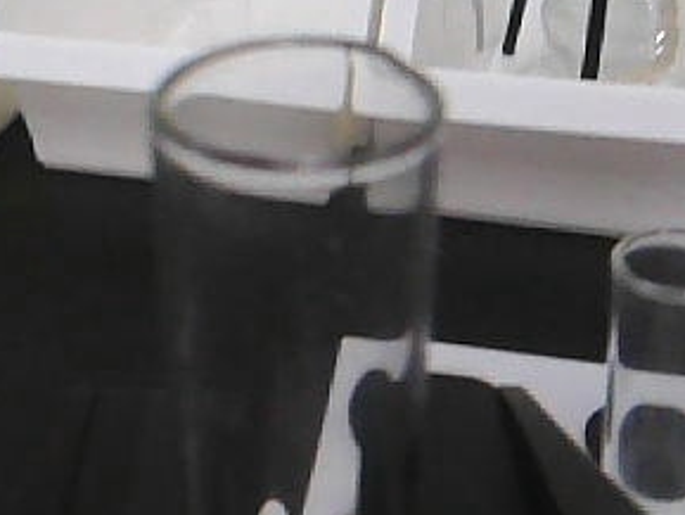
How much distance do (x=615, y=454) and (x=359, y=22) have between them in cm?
20.0

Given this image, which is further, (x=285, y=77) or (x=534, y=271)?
(x=534, y=271)

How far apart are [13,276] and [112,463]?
0.321 m

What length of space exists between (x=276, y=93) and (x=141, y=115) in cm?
33.7

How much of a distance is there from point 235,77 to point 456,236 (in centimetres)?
30.9

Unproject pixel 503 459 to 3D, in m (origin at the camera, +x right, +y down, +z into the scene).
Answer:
(0.013, 0.017, 0.102)

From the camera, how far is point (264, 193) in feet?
0.273

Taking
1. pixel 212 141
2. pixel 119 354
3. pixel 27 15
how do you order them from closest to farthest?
pixel 212 141, pixel 119 354, pixel 27 15

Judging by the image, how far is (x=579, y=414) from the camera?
277mm

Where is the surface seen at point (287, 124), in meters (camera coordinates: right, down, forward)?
(-0.004, -0.010, 0.089)

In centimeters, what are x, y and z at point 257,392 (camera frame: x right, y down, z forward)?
(-0.7, 1.0, 9.0)

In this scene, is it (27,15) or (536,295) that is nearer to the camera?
(536,295)

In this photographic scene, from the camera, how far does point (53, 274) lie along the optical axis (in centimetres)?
40.2

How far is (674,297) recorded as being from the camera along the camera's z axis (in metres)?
0.147

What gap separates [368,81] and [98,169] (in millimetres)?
371

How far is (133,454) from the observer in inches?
3.78

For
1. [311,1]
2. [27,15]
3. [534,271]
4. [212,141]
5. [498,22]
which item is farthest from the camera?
[311,1]

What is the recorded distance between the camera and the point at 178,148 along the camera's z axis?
0.085m

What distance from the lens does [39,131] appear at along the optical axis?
1.469 feet

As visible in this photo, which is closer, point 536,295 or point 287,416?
point 287,416

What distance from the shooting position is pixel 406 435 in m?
0.097

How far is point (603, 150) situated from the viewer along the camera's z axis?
37.8 centimetres
